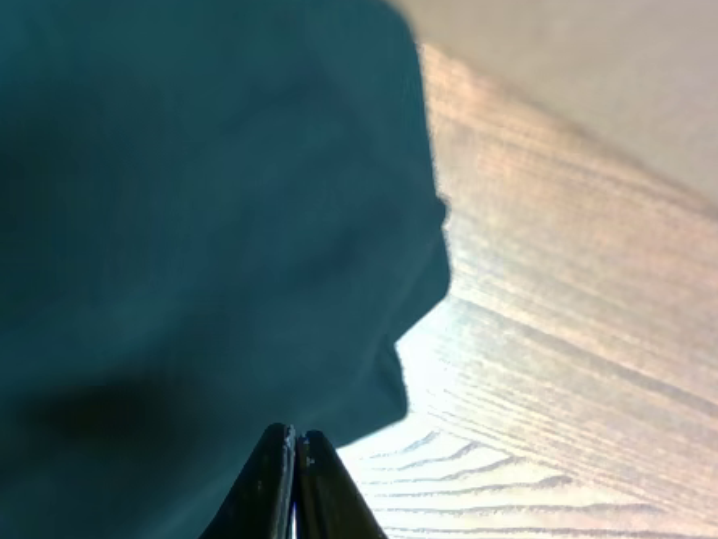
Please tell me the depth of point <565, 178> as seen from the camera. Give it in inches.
roughly 16.6 in

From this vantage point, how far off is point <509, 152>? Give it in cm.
roughly 40.1 cm

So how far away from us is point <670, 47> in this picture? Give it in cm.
roughly 32.0 cm

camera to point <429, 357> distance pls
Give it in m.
roughly 0.356 m

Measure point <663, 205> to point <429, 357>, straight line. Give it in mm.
roughly 257 mm

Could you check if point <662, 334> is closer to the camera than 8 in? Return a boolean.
false

